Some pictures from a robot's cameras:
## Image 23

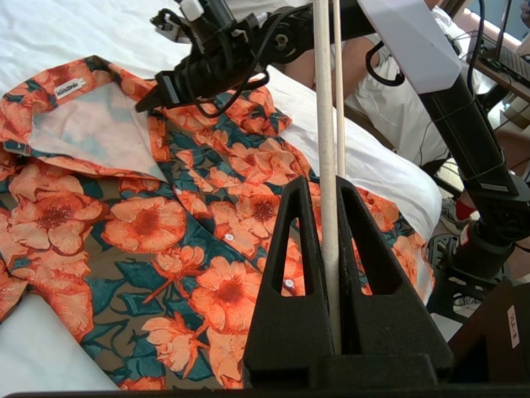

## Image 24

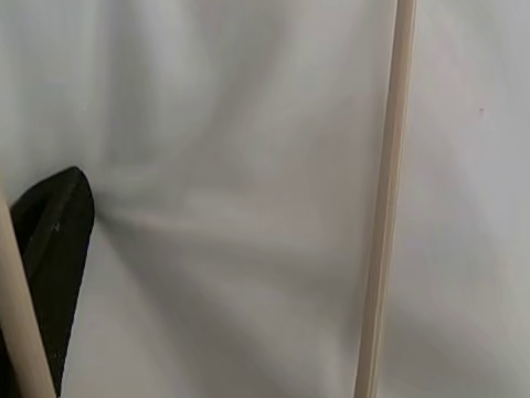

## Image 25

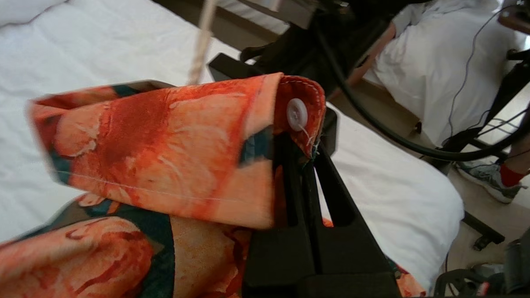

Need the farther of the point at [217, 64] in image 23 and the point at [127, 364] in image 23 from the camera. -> The point at [217, 64] in image 23 is more distant.
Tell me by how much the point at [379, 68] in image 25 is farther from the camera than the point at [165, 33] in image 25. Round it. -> by 34 cm
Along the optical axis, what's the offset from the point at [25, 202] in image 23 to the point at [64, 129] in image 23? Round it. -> The gap is 10 cm.
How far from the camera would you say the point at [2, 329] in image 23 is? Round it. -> 36 cm from the camera.
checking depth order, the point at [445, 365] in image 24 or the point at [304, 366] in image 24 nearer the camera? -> The point at [304, 366] in image 24, by the look of it.
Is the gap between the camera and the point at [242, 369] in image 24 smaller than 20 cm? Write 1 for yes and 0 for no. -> 1
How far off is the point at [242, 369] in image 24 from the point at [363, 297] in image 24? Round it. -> Approximately 3 cm.
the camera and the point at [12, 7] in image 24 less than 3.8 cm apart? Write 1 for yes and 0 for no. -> 0
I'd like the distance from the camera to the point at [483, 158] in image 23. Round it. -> Depth: 47 cm.
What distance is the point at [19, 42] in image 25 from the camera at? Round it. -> Close to 69 cm.
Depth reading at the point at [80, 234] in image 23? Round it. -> Roughly 45 cm from the viewpoint.
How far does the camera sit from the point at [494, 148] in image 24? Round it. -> The point at [494, 148] in image 24 sits about 16 cm away.
